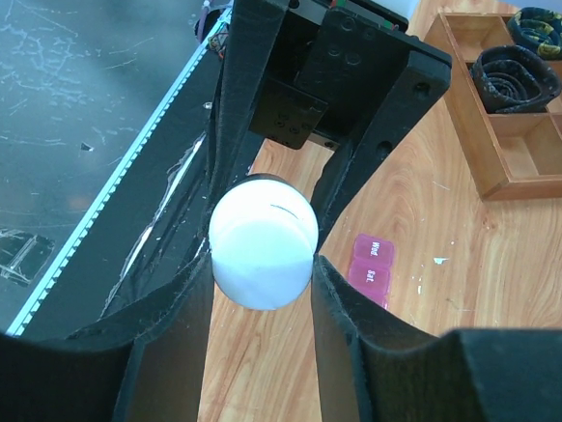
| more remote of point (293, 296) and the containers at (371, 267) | The containers at (371, 267) |
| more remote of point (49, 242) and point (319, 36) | Point (49, 242) |
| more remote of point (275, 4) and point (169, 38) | Point (169, 38) |
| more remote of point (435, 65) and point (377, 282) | Point (377, 282) |
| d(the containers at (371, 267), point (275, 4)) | 26.8 centimeters |
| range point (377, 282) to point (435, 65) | 23.5 centimeters |
